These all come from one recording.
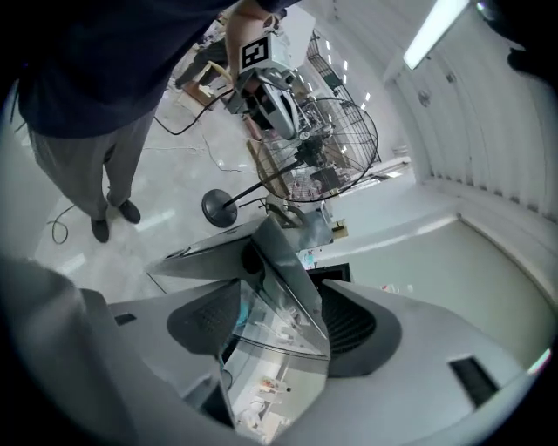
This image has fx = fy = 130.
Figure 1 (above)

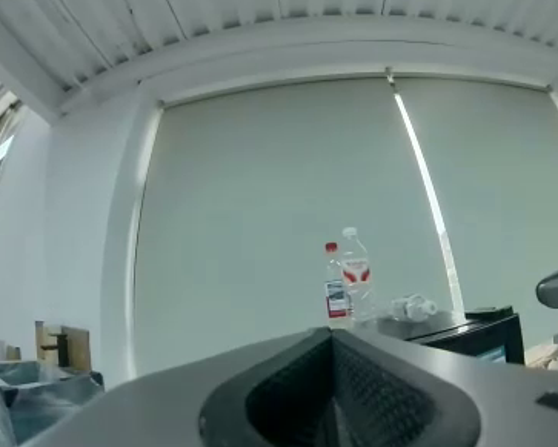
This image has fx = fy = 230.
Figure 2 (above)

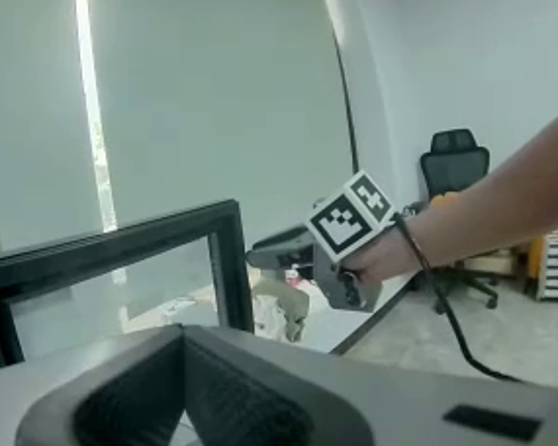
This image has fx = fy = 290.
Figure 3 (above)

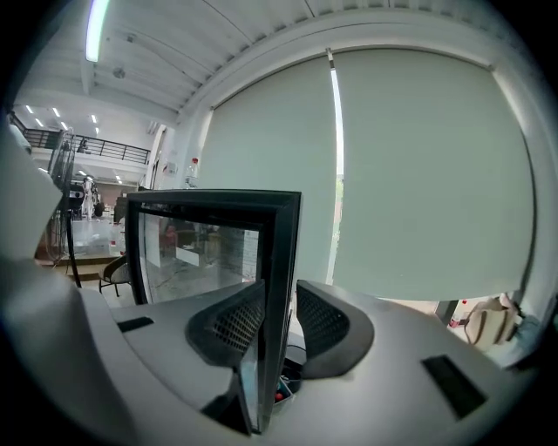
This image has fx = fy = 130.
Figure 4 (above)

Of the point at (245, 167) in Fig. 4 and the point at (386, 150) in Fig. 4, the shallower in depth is the point at (386, 150) in Fig. 4.
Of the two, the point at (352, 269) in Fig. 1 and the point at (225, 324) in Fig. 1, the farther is the point at (352, 269) in Fig. 1.
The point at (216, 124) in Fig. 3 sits 122 cm from the camera.
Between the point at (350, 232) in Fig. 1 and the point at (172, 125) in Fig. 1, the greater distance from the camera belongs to the point at (350, 232) in Fig. 1.
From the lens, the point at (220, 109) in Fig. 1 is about 174 cm away.
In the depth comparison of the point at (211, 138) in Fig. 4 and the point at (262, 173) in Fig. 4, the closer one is the point at (262, 173) in Fig. 4.
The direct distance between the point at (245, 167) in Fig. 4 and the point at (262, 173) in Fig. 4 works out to 22 cm.
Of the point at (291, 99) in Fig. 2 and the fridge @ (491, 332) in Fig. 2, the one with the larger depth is the point at (291, 99) in Fig. 2.
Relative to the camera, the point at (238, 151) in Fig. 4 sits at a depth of 118 cm.
